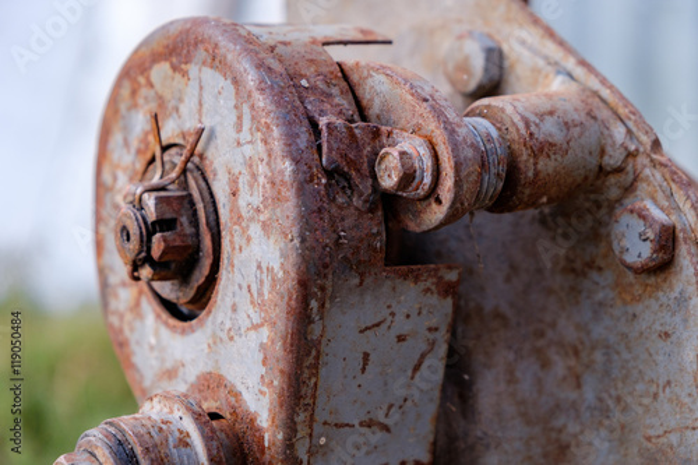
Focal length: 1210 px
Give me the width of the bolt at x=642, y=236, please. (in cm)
~3.4 cm
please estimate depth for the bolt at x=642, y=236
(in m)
~0.594 m
